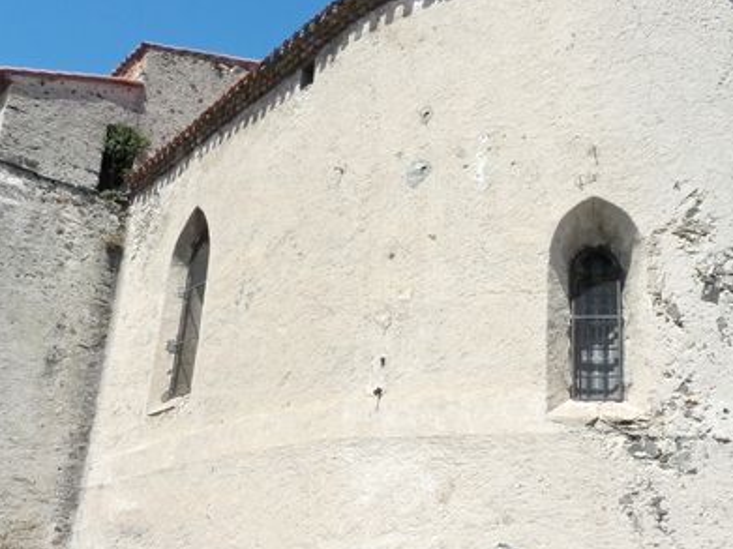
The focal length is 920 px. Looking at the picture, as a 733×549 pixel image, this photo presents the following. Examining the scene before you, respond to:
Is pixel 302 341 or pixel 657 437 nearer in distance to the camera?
pixel 657 437

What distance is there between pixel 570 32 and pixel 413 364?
4206 mm

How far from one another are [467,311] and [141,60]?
499 inches

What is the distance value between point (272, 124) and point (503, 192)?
190 inches

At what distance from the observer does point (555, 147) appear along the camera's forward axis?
10.2 metres

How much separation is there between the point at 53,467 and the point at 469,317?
29.1 feet

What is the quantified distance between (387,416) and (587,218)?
308 cm

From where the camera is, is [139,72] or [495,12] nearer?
[495,12]

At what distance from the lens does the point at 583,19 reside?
34.9ft

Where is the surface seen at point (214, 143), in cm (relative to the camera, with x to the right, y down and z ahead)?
(-246, -213, 1533)

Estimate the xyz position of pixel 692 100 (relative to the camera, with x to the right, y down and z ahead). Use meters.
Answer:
(3.59, -1.91, 10.09)

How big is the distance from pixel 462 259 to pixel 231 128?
6.12m

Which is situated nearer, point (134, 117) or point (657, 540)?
point (657, 540)

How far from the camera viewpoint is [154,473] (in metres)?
13.4

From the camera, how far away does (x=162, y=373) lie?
14.8m

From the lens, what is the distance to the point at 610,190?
386 inches

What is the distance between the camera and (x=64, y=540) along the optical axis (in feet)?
49.9

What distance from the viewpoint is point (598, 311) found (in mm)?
9871

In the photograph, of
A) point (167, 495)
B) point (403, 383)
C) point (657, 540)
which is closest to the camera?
point (657, 540)

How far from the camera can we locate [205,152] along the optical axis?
15570 mm

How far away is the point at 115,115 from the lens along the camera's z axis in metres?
18.6

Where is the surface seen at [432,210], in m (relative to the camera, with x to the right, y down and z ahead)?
(0.76, -0.73, 10.65)

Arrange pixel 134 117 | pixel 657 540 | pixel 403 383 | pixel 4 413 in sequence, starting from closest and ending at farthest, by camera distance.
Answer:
pixel 657 540 → pixel 403 383 → pixel 4 413 → pixel 134 117
